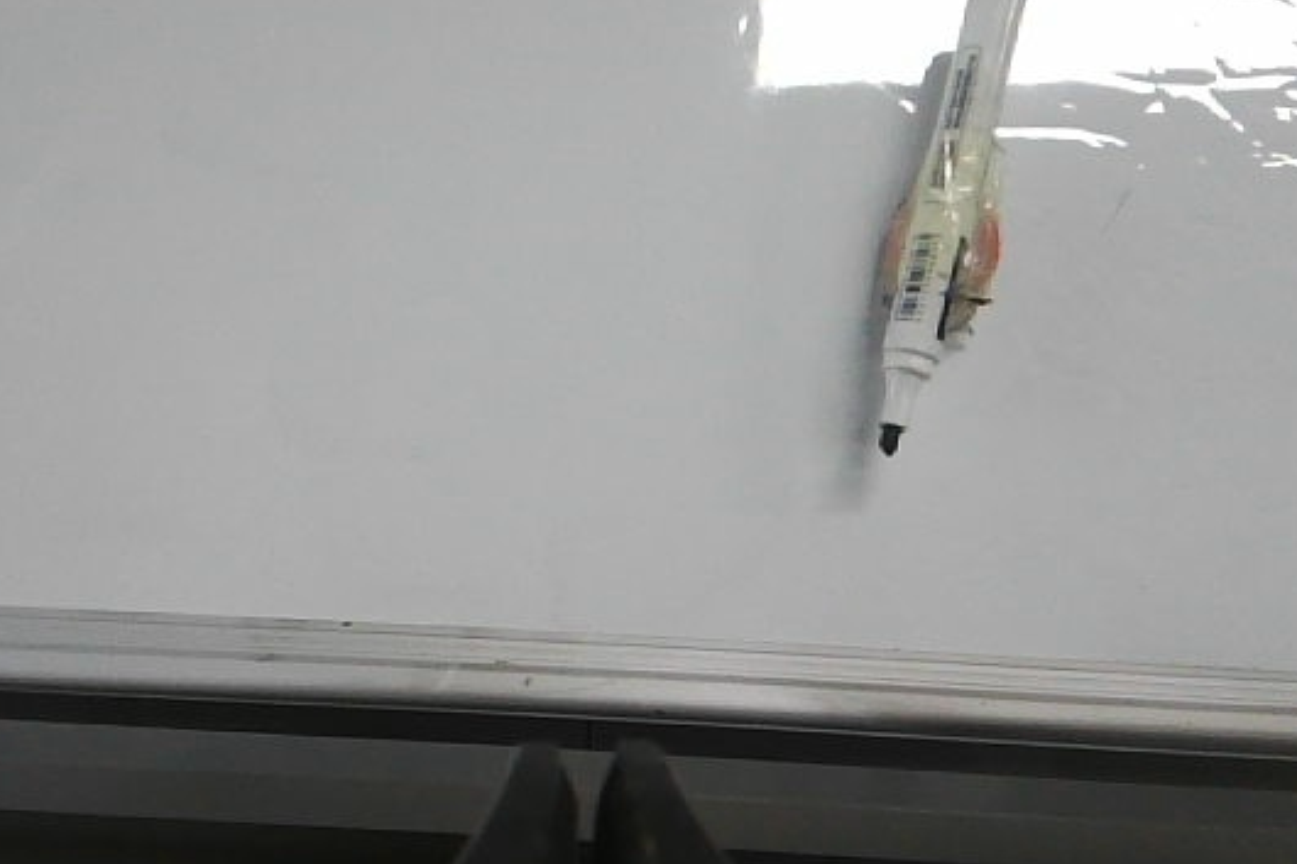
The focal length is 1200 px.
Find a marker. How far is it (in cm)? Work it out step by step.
Pixel: (943, 241)
Opposite edges: (905, 199), (997, 209)
Apparent span = √((997 − 905)² + (209 − 199)²) = 93 px
Physical span ≈ 2.5 cm
Distance from the camera = focal length × physical span / apparent span = 1200 × 2.5 / 93 = 32.3 cm
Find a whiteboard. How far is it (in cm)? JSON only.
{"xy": [417, 285], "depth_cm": 32.9}
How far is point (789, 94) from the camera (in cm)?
34.0
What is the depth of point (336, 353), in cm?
32.5
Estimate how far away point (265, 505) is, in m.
0.317
